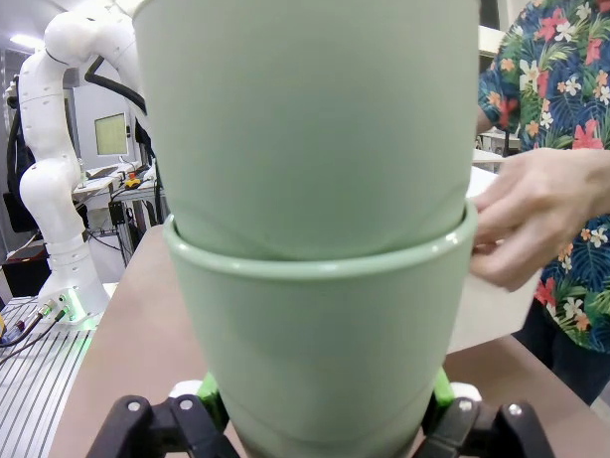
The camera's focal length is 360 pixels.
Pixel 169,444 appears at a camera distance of 9 centimeters.
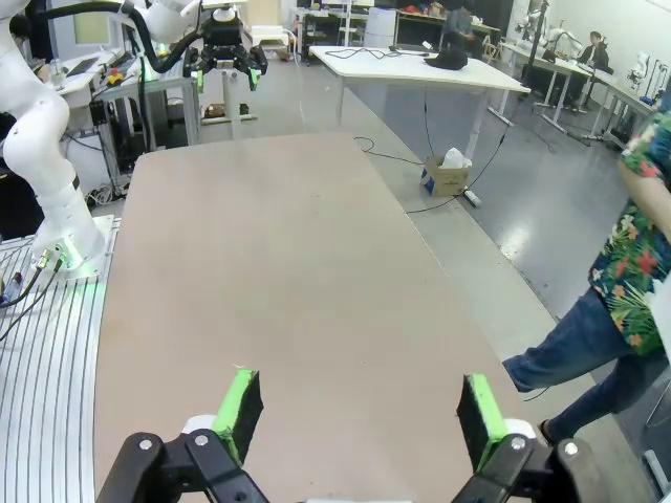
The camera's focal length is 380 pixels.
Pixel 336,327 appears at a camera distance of 54 centimeters.
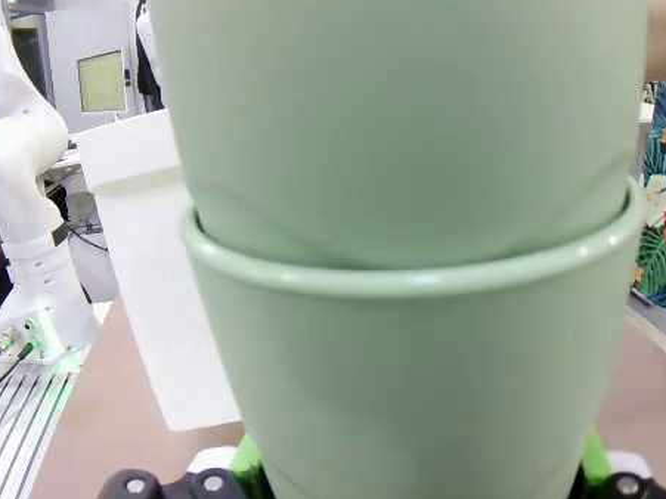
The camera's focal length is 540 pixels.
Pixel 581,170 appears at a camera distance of 6 centimeters.
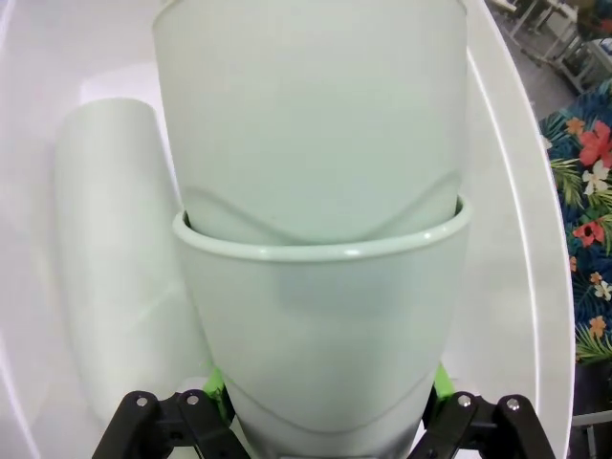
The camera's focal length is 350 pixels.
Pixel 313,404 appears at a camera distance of 8 centimeters.
